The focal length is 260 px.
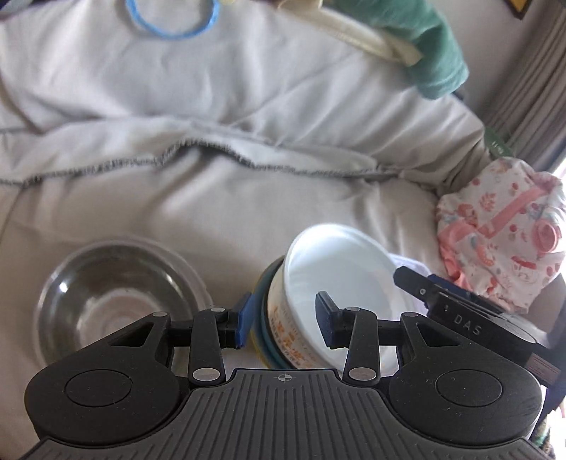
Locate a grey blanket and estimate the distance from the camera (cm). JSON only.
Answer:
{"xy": [212, 106], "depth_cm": 42.2}

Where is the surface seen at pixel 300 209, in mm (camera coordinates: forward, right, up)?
(415, 24, 38)

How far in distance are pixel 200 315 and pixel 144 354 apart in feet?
0.103

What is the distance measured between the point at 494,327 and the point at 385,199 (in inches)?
17.70

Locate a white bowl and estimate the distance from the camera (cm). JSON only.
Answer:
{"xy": [339, 269], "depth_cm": 19.4}

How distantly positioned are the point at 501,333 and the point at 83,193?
46.7cm

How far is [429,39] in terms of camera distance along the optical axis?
1.081ft

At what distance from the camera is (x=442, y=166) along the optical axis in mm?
640

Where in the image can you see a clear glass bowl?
(117,294)

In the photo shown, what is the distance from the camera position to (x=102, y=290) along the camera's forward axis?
0.220m

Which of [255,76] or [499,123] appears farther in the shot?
[499,123]

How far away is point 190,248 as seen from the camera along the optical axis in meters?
0.305

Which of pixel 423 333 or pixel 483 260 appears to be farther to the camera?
pixel 483 260

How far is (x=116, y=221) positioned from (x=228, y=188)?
173 mm

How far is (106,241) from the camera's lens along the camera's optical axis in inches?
8.32

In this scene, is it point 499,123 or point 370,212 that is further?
point 499,123

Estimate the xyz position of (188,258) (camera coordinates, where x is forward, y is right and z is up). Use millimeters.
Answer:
(296, -114, -29)

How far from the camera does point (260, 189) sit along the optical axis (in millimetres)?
412

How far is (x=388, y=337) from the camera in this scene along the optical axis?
0.090 meters

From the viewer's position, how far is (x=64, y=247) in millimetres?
240
